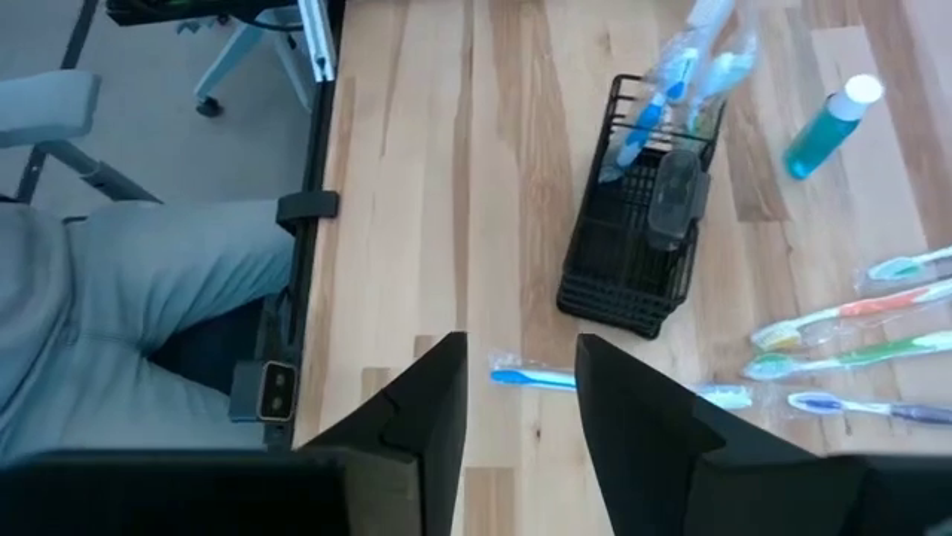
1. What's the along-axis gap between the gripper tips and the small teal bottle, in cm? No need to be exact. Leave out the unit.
25
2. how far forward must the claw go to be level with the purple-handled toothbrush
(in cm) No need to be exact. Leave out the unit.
18
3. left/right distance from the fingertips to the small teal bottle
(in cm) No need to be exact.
24 to the right
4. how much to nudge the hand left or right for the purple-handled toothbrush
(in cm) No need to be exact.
23 to the right
